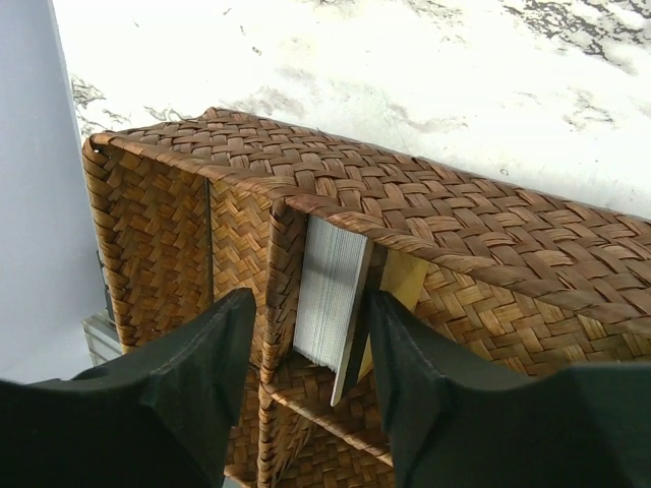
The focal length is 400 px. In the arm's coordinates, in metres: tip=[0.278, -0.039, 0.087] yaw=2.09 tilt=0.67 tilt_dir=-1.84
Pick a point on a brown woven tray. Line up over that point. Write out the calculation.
Brown woven tray: pixel (539, 279)
Spot straight below the gripper: (324, 287)
Error right in the picture ≈ 0.072 m
Error up in the picture ≈ 0.028 m
Picture right, in the arm's axes = (cos(yaw), sin(yaw)) = (cos(2.09), sin(2.09)) = (-0.496, 0.868)
Picture up, in the arm's axes = (-sin(yaw), cos(yaw)) = (-0.868, -0.496)
Move = error right * picture right + error up * picture up = 0.072 * (-0.496, 0.868) + 0.028 * (-0.868, -0.496) = (-0.060, 0.049) m
New position = tip + move = (0.278, -0.039) + (-0.060, 0.049) = (0.218, 0.010) m
Length of the move = sqrt((-0.060)^2 + 0.049^2) = 0.077 m
Lined up before the move (within 0.02 m)? 0.077 >= 0.02, so no
